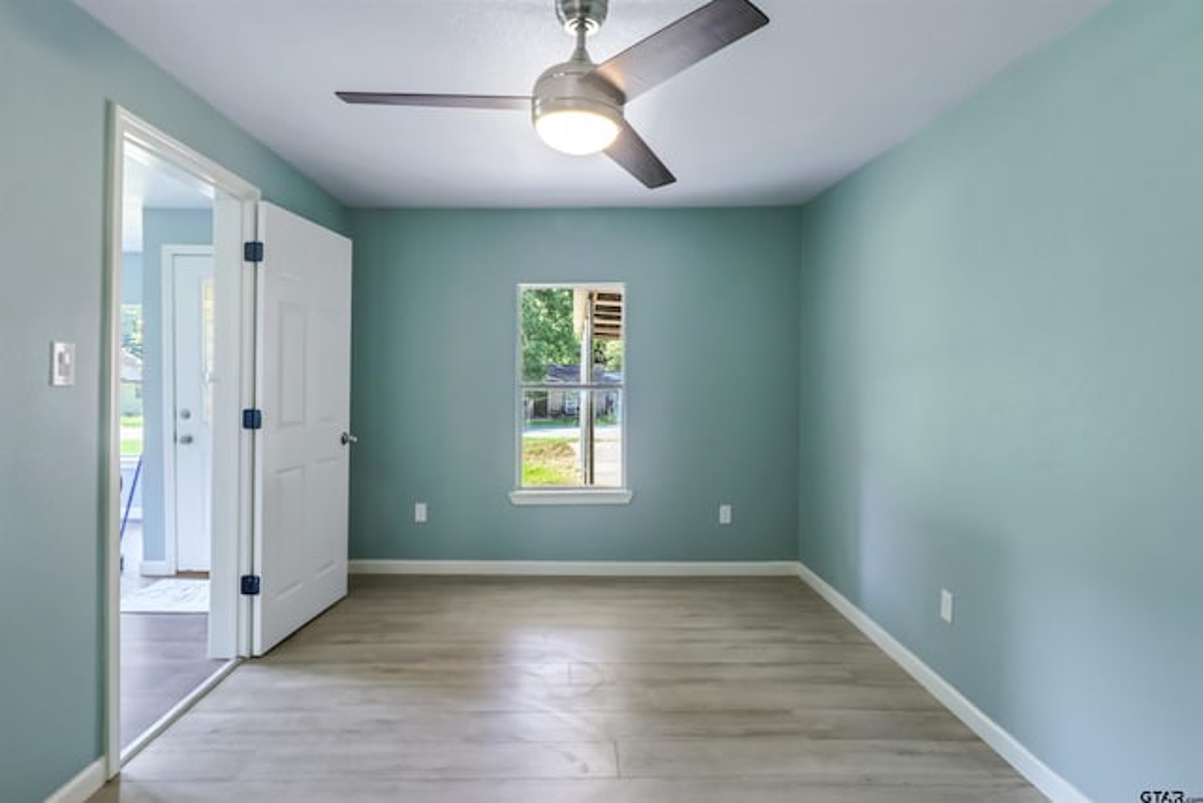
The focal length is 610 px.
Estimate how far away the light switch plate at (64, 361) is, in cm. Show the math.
Endpoints: (62, 341), (62, 387)
Actual span ≈ 13.2 cm
Span in pixels = 387 - 341 = 46 px
Distance from the camera = focal length * actual span / span in pixels = 610 * 13.2 / 46 = 175.0 cm
